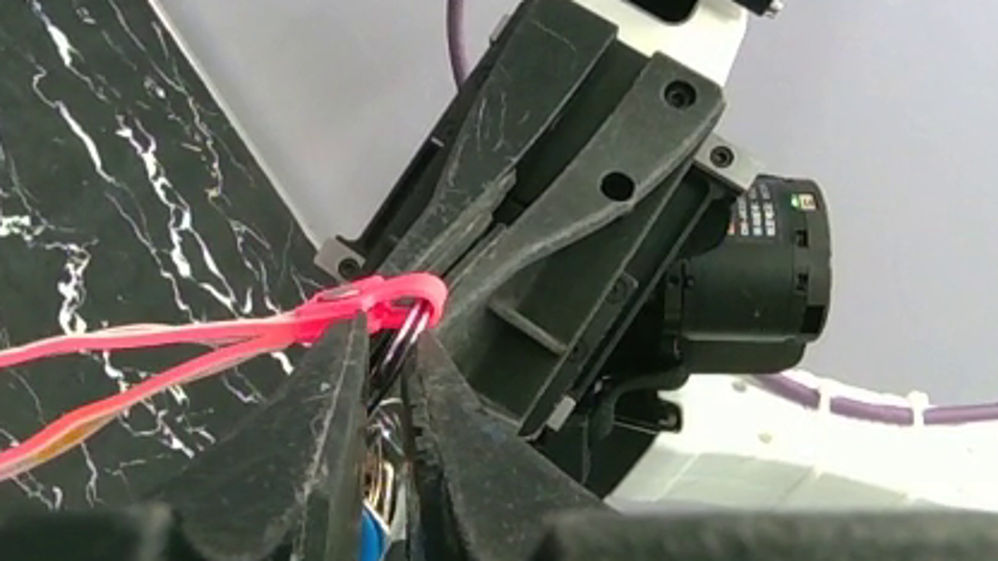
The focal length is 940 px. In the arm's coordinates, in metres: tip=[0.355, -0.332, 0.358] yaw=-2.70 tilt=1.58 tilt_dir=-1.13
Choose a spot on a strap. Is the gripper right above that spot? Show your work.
Strap: at (401, 296)
Spot straight below the gripper: left of the picture
Gap right in the picture ≈ 0.012 m
Gap up in the picture ≈ 0.019 m
Picture right, in the arm's axes = (cos(yaw), sin(yaw)) = (cos(-2.70), sin(-2.70)) = (-0.904, -0.427)
Picture up, in the arm's axes = (-sin(yaw), cos(yaw)) = (0.427, -0.904)
Move = gap right * picture right + gap up * picture up = 0.012 * (-0.904, -0.427) + 0.019 * (0.427, -0.904) = (-0.003, -0.022) m
Target = tip + move = (0.355, -0.332) + (-0.003, -0.022) = (0.352, -0.354) m
Length of the move = sqrt((-0.003)^2 + (-0.022)^2) = 0.022 m
Lined up (within 0.02 m)? 0.022 >= 0.02, so no
